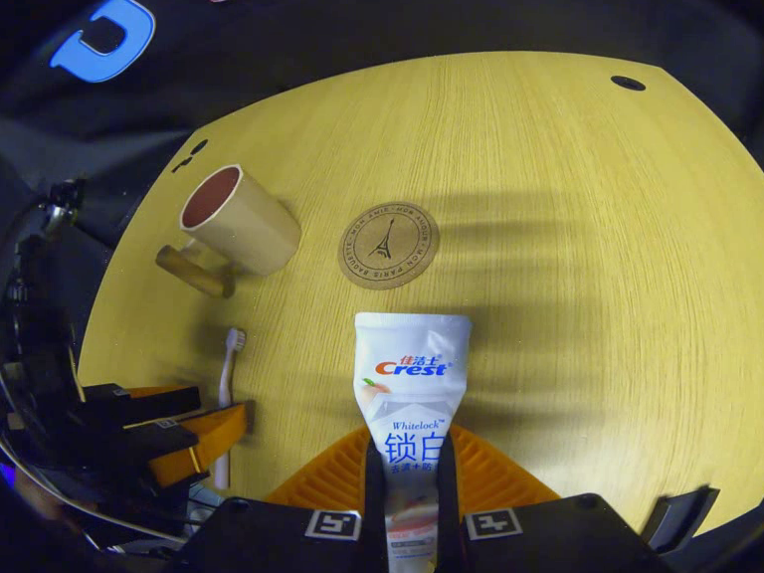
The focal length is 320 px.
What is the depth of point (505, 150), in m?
0.285
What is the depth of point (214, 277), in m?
0.289
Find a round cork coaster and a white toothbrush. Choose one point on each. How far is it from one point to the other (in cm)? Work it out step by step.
Round cork coaster: pixel (389, 244), depth ~ 27.6 cm
White toothbrush: pixel (234, 343), depth ~ 27.9 cm
Difference in the image plane ~ 18.4 cm
Depth difference = 27.9 - 27.6 = 0.3 cm
Straight-line distance = sqrt(difference in the image plane**2 + depth difference**2) = sqrt(18.4**2 + 0.3**2) = 18.4 cm
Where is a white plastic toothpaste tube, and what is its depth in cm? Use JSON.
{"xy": [411, 345], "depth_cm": 13.4}
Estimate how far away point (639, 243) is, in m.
0.202
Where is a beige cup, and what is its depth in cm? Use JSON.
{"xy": [234, 216], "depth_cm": 23.4}
